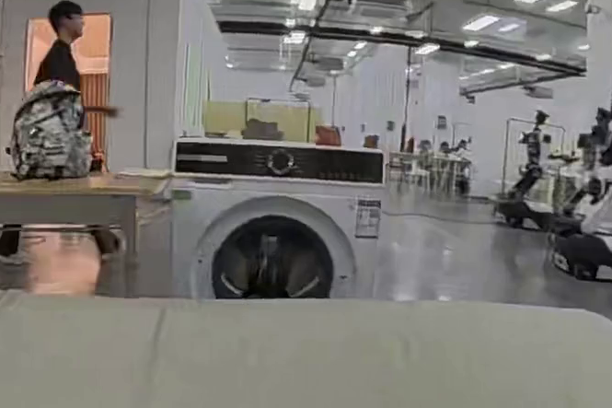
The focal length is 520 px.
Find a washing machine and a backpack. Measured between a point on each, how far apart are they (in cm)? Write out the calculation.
Washing machine: at (266, 216), depth ≈ 144.2 cm
Backpack: at (51, 143), depth ≈ 133.1 cm
Difference in the image plane ≈ 62.2 cm
Depth difference = 144.2 − 133.1 = 11.1 cm
Straight-line distance = √(difference in the image plane² + depth difference²) = √(62.2² + 11.1²) = 63.2 cm
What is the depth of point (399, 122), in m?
7.36
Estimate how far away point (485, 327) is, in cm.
82.8
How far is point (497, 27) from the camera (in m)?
7.15
